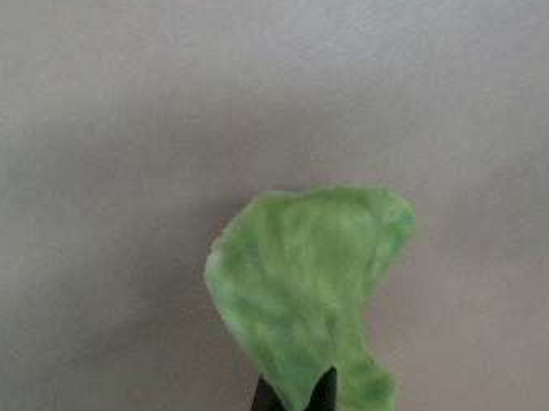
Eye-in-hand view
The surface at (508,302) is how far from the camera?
272mm
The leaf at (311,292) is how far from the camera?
164mm
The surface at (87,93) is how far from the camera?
257mm
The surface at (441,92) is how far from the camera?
250mm
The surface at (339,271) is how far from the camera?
164mm
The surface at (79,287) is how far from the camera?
277mm
